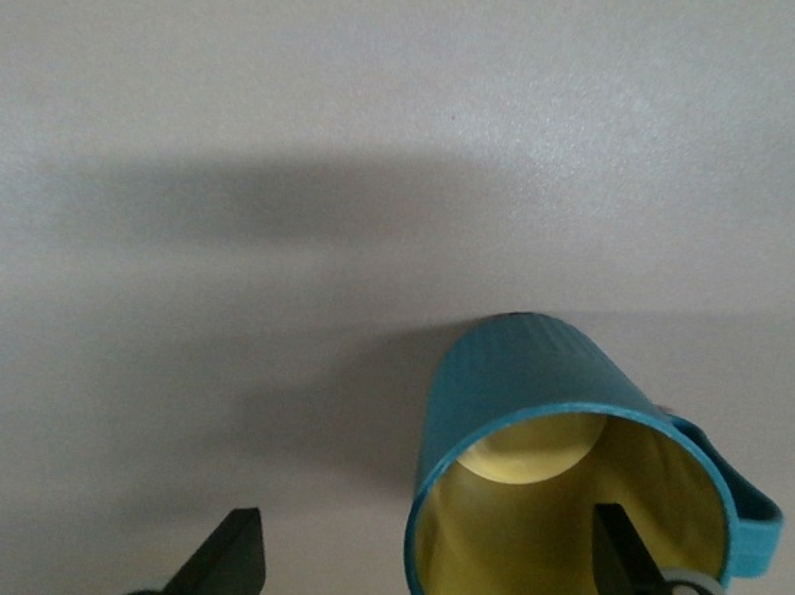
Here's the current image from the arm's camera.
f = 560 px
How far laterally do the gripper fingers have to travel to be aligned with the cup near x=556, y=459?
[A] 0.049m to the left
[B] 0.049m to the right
B
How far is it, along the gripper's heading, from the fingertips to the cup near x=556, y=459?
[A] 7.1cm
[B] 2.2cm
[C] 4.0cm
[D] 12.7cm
A
